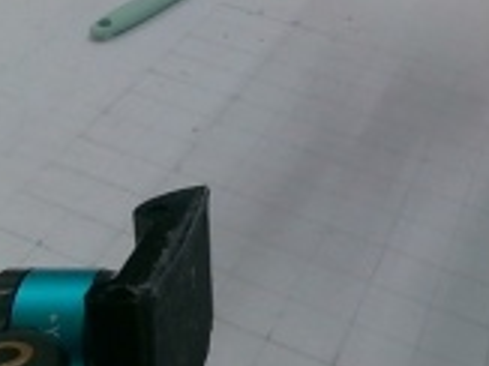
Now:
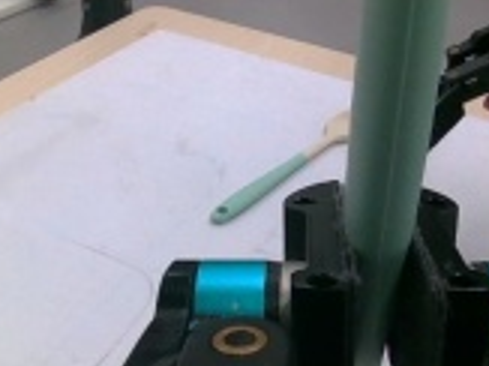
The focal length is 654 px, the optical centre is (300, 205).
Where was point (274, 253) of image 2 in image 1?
[171, 74]
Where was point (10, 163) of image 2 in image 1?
out of view
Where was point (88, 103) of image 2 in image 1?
out of view
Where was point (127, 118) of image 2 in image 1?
out of view
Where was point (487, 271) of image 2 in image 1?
on the gripper
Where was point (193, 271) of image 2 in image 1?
on the gripper
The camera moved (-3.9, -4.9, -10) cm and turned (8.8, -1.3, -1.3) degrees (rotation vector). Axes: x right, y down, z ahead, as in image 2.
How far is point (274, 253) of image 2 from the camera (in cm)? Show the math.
Match in image 1: (171, 74)
Lens distortion: small
With the camera's turn undone = (171, 74) rotated by (-8.8, 1.3, 1.3) degrees = (190, 174)
Parallax in x = 190 - 274 = -84 px
Pixels from centre = 190 - 300 = -110 px
Depth = (focal length × move right - pixels from centre × move ahead) / parallax = (654 × (-3.9) - (-110) × (-10)) / (-84) = (-2550.6 - 1100) / (-84) = -3650.6 / (-84) = 43.5 cm
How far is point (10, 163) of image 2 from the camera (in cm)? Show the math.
Match in image 1: out of view, so can't triangulate
Estimated depth ≈ 48.7 cm
